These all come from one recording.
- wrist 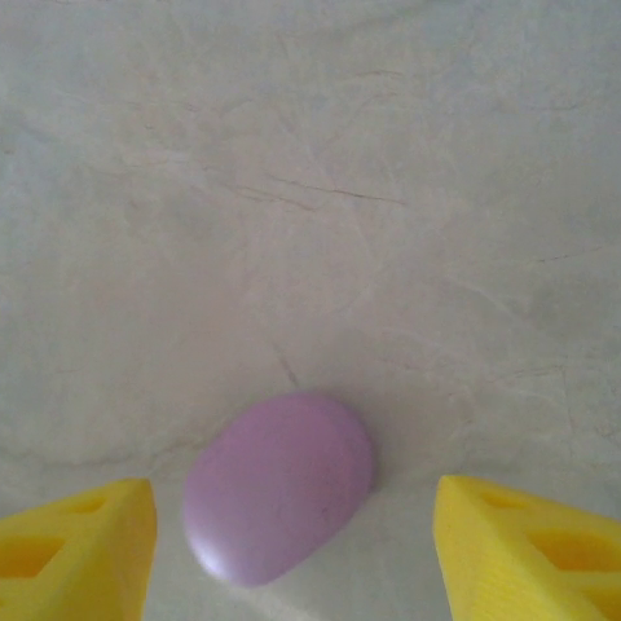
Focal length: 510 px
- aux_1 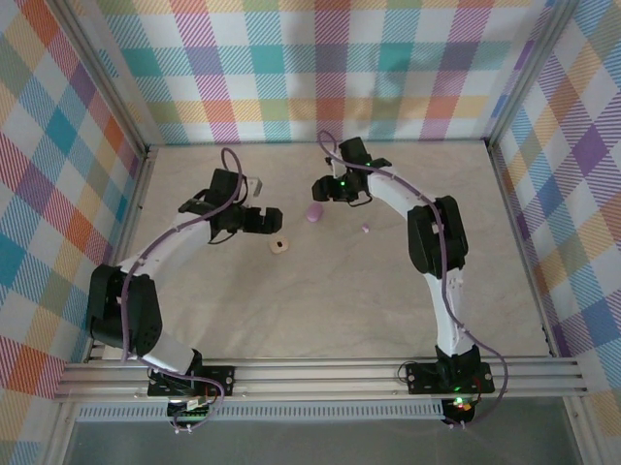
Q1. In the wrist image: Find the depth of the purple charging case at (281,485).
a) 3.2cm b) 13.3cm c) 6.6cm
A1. b

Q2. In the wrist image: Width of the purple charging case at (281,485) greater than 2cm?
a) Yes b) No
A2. a

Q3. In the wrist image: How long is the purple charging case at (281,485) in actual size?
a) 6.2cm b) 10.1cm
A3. a

